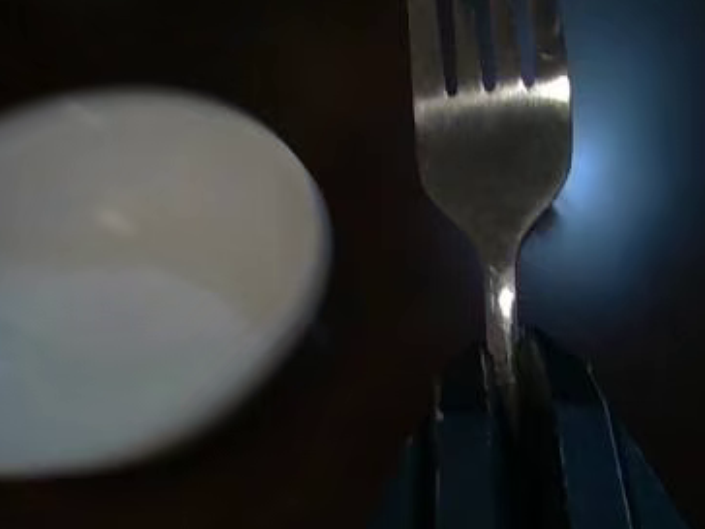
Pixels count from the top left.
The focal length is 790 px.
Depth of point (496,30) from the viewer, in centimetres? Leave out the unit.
12.3
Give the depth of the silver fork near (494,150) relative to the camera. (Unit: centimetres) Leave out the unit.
11.8
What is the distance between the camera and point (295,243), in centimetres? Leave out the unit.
26.8
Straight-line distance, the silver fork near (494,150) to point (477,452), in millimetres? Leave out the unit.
53
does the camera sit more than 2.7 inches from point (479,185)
yes
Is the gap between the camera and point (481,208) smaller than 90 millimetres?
no
